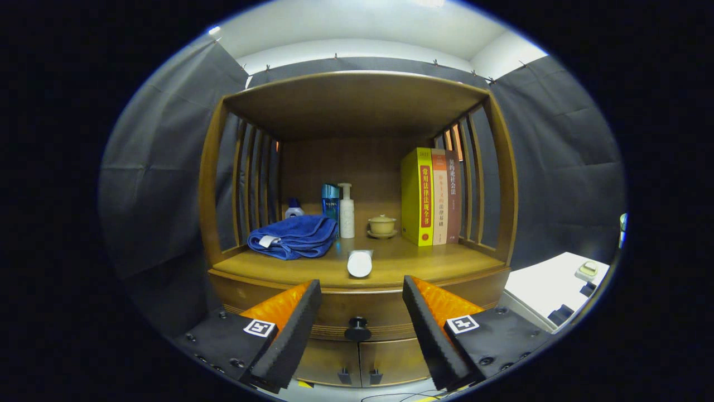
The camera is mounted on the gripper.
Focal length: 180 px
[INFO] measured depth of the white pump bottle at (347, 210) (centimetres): 63
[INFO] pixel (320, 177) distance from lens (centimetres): 66
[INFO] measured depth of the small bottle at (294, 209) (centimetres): 62
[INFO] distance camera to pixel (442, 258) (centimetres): 36
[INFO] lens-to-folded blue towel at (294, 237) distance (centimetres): 39
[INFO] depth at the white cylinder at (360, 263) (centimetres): 28
